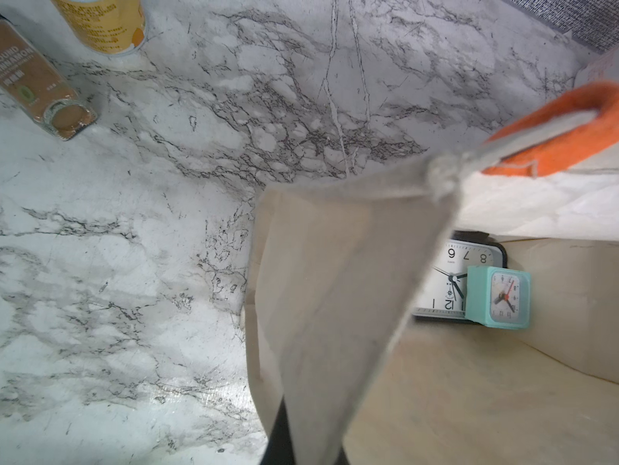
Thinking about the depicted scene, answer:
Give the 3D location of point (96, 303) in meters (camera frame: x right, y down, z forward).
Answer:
(-0.209, 0.066, 0.245)

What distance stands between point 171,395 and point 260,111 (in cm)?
30.6

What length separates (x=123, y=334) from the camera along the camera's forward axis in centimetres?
24.9

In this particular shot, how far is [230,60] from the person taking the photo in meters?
0.30

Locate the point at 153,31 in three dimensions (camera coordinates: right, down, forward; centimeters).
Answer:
(-17.3, -20.7, 28.3)

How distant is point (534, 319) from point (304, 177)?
1.068 ft

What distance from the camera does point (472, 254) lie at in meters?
0.35

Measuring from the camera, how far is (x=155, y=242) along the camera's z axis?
0.869 ft

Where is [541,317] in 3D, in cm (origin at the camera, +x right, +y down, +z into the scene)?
(27.9, 9.6, 32.1)

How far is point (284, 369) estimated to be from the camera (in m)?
0.09

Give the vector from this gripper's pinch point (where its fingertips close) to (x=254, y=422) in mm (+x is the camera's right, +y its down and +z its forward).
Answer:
(-56, 139, 179)

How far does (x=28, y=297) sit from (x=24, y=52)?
0.20 metres

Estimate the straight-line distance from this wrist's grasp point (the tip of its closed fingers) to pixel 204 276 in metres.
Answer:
0.21

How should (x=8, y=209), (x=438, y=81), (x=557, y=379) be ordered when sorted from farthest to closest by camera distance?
(x=438, y=81) → (x=557, y=379) → (x=8, y=209)

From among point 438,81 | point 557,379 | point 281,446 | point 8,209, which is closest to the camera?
point 281,446

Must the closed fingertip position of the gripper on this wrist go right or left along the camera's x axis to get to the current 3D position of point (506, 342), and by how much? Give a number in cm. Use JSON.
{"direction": "right", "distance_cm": 24.5}

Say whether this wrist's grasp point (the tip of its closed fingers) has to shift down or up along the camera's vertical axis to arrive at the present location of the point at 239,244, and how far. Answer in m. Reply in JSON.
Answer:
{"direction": "up", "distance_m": 0.039}

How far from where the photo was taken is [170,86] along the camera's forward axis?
0.929 feet

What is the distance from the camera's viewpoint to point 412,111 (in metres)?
0.37

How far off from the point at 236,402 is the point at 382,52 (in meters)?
0.45

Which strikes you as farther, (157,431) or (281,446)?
(157,431)

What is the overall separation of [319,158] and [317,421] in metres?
0.29

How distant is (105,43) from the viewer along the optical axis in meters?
0.25

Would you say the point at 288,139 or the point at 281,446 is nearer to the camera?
the point at 281,446

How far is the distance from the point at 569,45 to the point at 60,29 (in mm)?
734

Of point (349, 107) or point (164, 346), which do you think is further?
point (349, 107)

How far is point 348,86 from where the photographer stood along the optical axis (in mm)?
344
